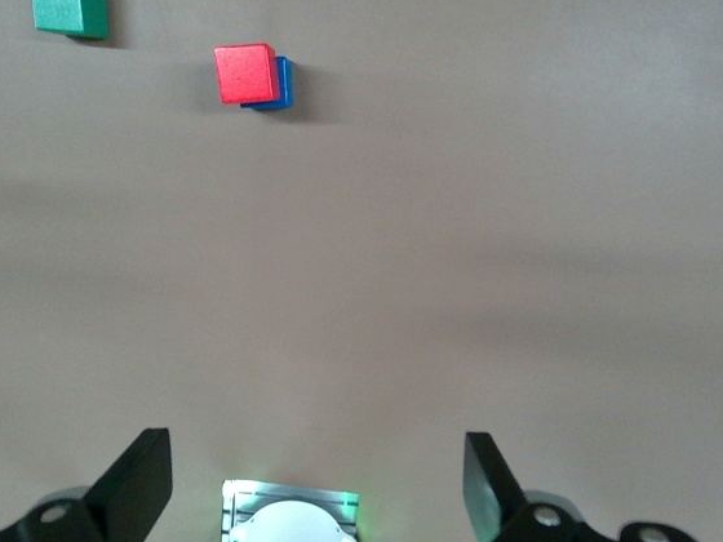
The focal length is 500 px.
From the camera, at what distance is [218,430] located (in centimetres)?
69.1

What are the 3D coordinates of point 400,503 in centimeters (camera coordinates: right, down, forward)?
(5.7, 33.9, 73.1)

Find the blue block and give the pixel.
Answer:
[283,84]

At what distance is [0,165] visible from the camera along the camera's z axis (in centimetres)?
57.3

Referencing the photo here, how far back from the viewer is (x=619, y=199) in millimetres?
586

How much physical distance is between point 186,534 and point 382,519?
0.298 m

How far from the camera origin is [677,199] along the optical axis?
586 millimetres

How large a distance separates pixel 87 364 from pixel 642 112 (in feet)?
2.459

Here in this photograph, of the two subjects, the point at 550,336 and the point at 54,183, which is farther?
the point at 550,336

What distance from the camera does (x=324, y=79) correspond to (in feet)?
1.782

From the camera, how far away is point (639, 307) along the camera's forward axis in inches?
24.80

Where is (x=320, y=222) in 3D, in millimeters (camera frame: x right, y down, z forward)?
(-48, -58, 595)

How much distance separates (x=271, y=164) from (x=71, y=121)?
23.2cm

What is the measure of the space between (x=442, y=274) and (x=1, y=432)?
649 millimetres

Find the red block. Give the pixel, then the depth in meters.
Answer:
[247, 74], 0.369 meters

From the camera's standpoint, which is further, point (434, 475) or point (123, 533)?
point (434, 475)

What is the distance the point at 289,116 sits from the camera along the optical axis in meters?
0.556

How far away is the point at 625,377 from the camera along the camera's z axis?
66.2cm

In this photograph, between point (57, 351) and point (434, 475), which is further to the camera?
point (434, 475)
